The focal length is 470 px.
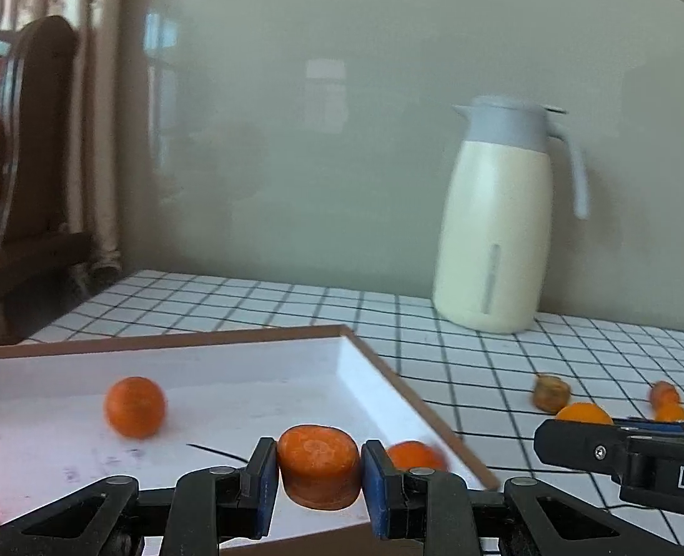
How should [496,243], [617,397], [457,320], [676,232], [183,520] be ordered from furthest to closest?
[676,232] → [457,320] → [496,243] → [617,397] → [183,520]

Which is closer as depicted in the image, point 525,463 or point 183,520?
point 183,520

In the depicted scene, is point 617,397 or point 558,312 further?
point 558,312

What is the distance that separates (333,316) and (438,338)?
0.399 feet

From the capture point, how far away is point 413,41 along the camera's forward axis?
579 mm

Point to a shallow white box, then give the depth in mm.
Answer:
(259, 370), 360 mm

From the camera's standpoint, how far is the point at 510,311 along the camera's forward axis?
1.675 ft

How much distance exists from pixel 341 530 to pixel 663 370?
48.1 centimetres

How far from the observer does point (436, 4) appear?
56.0cm

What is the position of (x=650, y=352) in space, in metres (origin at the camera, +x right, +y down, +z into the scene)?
(0.403, 0.082, 0.507)

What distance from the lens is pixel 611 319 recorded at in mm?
633

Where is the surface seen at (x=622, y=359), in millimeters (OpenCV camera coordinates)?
(335, 86, 479)

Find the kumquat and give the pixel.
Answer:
(584,412)

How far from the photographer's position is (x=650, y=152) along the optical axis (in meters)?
0.57

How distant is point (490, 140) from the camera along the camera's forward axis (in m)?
0.48

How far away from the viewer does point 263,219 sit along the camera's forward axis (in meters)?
0.66

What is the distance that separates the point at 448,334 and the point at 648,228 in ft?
1.26

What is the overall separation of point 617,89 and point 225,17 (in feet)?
1.87

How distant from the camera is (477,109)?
49.4cm
